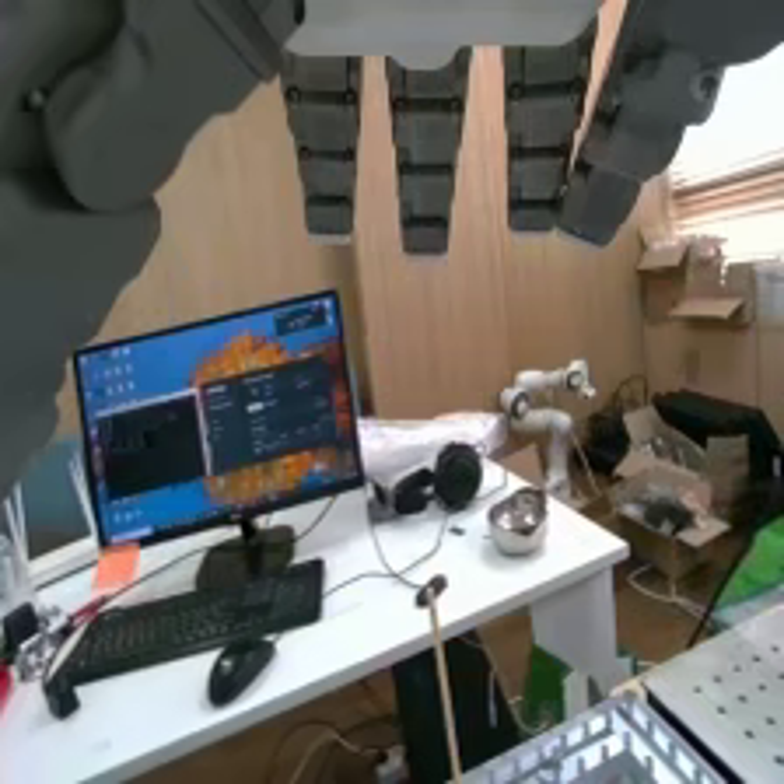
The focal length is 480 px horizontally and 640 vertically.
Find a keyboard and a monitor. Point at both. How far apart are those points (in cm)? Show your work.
Keyboard: at (117, 642), depth ≈ 83.1 cm
Monitor: at (236, 418), depth ≈ 100.5 cm
Offset in the image plane ≈ 32.6 cm
Depth offset = 100.5 - 83.1 = 17.4 cm
Straight-line distance = √(offset in the image plane² + depth offset²) = √(32.6² + 17.4²) = 37.0 cm
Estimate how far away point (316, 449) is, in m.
1.023
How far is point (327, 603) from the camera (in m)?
0.839
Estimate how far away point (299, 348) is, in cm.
102.3
